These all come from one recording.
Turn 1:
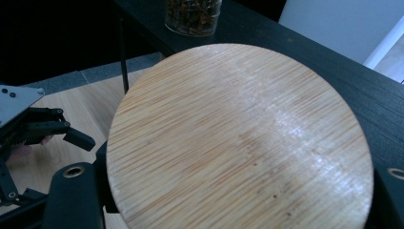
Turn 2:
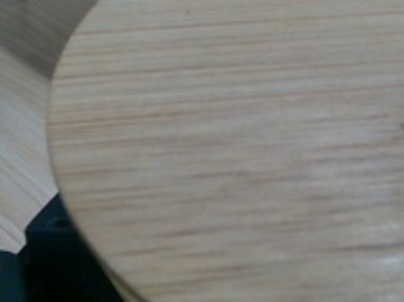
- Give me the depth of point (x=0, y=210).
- Close to 0.282 m.
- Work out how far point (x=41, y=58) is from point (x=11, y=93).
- ~0.047 m
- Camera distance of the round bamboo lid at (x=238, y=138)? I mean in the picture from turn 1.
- Looks like 0.068 m.
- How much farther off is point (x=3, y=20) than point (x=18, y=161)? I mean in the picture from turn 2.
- By about 0.127 m.
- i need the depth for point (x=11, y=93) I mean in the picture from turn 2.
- Close to 0.360 m.
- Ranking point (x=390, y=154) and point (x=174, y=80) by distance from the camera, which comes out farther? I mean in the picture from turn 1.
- The more distant is point (x=390, y=154).
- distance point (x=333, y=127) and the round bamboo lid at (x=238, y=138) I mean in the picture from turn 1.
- Just about 0.034 m.
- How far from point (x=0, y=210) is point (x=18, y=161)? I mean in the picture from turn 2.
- roughly 0.039 m
